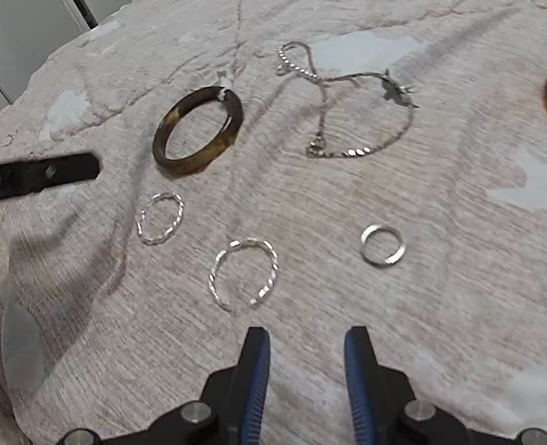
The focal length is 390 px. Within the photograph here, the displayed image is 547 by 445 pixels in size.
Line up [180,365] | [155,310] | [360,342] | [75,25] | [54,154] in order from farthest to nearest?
1. [75,25]
2. [54,154]
3. [155,310]
4. [180,365]
5. [360,342]

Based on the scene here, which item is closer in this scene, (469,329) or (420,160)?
(469,329)

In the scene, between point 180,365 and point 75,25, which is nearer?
point 180,365

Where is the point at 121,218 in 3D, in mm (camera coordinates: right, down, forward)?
(-110, -4, 266)

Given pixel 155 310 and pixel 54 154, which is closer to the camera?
pixel 155 310

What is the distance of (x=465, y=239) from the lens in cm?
16.1

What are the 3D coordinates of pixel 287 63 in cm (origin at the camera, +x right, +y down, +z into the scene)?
(1.0, -12.6, 29.0)

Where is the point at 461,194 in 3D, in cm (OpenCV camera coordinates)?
(9.1, -1.4, 17.4)

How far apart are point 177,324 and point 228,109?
0.157m

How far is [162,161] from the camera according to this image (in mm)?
274

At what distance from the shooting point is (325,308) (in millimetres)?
169

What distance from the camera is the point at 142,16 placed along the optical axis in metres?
0.549

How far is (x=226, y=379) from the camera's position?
0.300 ft

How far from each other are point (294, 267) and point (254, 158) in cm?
8.3

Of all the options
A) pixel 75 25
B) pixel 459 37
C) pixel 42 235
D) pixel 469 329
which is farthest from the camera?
pixel 75 25

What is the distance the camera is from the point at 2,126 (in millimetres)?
534

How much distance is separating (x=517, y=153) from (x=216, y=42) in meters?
0.301

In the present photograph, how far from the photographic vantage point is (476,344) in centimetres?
13.4

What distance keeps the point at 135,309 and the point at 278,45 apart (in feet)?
0.798

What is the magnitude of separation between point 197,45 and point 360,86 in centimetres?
21.0

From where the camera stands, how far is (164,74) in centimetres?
35.0

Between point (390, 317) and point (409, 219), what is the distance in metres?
0.050

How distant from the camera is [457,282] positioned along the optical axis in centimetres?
15.1
